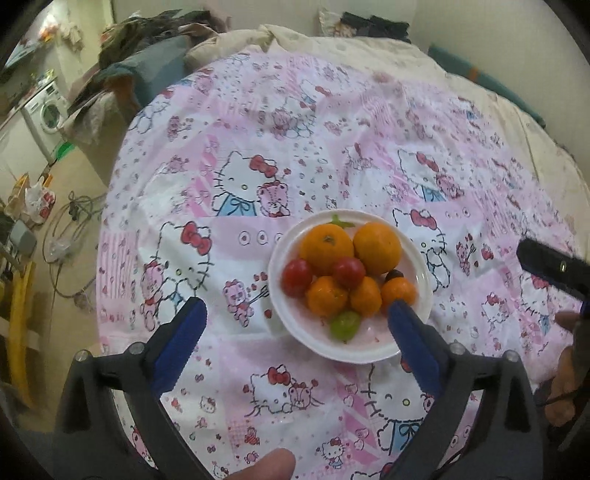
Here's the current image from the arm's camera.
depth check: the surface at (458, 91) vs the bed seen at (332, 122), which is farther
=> The surface at (458, 91).
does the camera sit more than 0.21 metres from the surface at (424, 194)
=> Yes.
